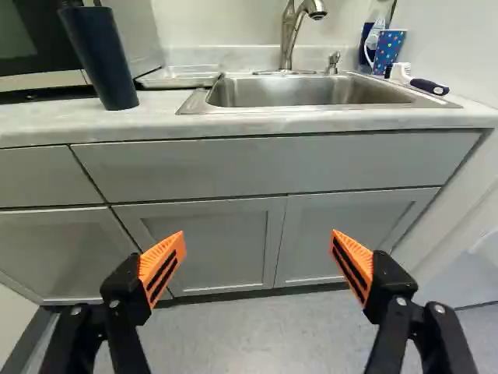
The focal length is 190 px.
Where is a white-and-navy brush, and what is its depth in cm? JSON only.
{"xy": [429, 86], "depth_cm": 50.9}
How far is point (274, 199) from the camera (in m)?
0.50
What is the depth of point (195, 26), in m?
0.72
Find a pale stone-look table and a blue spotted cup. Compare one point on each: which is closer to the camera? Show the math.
Pale stone-look table: at (152, 117), depth ≈ 36.7 cm
Blue spotted cup: at (389, 51), depth ≈ 67.0 cm
Comparison: 36.7 < 67.0
Closer to the camera: pale stone-look table
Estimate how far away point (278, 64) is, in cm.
80.2
